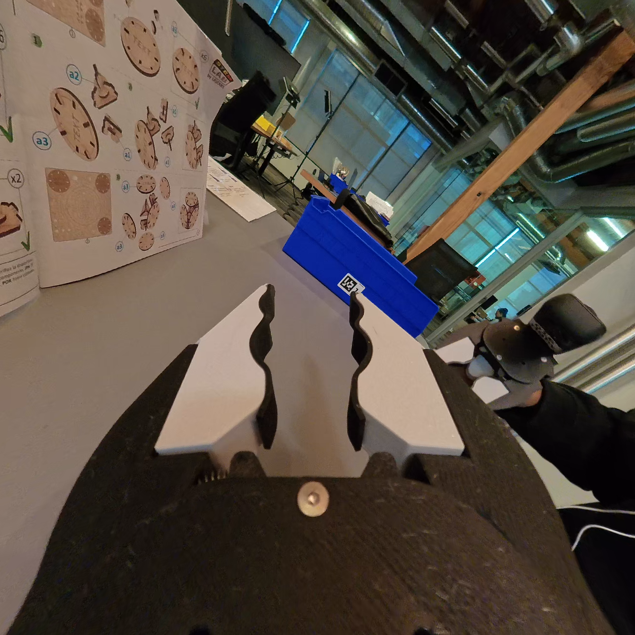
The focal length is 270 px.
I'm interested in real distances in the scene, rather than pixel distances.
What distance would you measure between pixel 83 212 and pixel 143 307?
63 millimetres

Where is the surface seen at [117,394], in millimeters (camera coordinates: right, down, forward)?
(-102, 39, 136)

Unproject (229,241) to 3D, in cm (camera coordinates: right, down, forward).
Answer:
(-11.6, -10.0, 35.2)

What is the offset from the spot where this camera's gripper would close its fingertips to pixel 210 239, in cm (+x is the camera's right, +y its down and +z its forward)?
(-12.9, -8.0, 16.8)

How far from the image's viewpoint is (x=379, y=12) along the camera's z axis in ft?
12.53

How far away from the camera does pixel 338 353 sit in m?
0.33

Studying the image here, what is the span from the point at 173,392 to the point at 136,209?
0.592ft

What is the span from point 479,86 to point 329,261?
4539mm

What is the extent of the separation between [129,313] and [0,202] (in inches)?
3.05

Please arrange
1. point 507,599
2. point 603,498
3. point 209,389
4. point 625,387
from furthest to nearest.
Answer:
point 625,387, point 603,498, point 209,389, point 507,599

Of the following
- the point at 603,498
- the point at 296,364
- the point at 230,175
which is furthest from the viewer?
the point at 230,175

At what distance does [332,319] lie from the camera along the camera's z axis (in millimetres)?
392

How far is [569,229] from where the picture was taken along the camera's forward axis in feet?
10.58

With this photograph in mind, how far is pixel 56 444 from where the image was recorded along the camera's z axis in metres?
0.11

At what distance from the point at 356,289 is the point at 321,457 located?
0.32 meters

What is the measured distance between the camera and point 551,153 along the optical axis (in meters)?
3.18

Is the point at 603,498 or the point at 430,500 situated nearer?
the point at 430,500

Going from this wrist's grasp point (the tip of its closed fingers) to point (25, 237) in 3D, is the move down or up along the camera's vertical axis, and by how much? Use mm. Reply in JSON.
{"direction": "up", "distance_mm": 24}

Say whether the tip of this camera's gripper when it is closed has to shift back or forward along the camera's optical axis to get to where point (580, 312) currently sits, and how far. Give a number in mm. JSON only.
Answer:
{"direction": "forward", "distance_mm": 66}

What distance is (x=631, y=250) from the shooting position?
2289 mm

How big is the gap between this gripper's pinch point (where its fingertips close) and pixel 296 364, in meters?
0.12

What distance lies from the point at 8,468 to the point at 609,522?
46.8 centimetres

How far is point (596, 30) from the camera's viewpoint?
195.9 centimetres

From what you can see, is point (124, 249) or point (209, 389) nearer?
point (209, 389)

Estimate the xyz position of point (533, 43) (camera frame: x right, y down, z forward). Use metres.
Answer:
(2.207, -2.794, 2.717)

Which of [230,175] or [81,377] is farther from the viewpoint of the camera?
[230,175]

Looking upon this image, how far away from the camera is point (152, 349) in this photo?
0.17 metres
